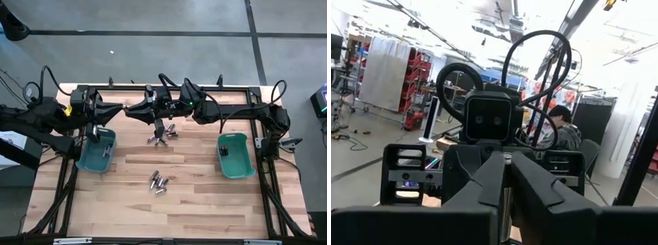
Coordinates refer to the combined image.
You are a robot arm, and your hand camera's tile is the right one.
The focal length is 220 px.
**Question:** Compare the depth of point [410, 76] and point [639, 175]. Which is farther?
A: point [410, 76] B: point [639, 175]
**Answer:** A

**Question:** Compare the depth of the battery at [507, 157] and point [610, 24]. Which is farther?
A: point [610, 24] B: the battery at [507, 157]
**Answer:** A

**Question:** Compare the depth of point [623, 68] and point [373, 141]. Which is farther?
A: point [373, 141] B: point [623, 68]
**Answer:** B

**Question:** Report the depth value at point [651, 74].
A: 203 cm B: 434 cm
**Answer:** B

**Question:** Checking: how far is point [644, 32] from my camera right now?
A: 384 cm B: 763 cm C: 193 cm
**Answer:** A

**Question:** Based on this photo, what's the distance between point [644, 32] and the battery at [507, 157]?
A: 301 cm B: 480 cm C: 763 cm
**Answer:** B

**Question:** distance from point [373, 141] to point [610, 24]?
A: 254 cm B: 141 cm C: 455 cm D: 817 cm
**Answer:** C

